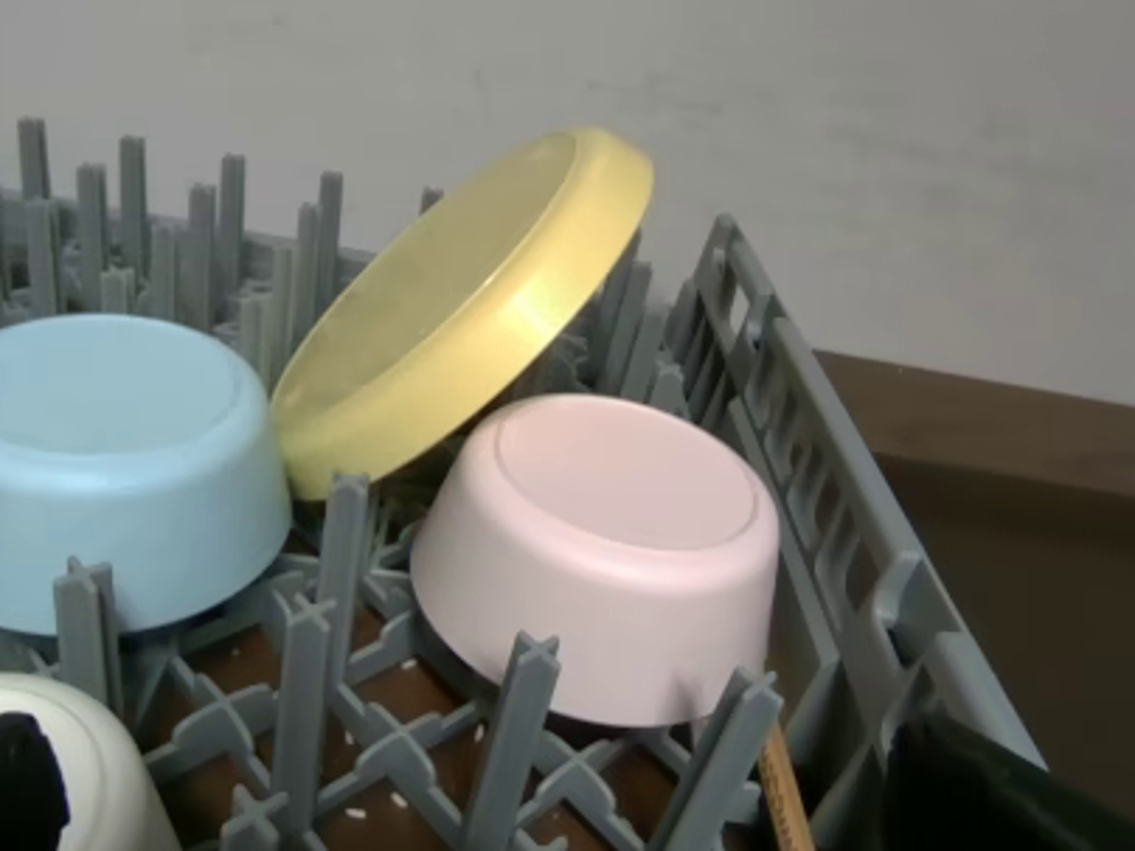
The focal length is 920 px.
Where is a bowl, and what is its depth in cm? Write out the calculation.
Location: (599, 529)
Endpoints: (446, 483), (765, 635)
Size in pixels = sqrt((765 - 446)^2 + (635 - 483)^2) = 353 px
True size ≈ 10.1 cm
Depth = focal length * true size / size in pixels = 920 * 10.1 / 353 = 26.3 cm
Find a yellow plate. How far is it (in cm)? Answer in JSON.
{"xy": [462, 301], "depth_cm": 28.2}
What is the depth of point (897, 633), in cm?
25.8
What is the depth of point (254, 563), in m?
0.277
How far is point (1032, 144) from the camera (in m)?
0.547
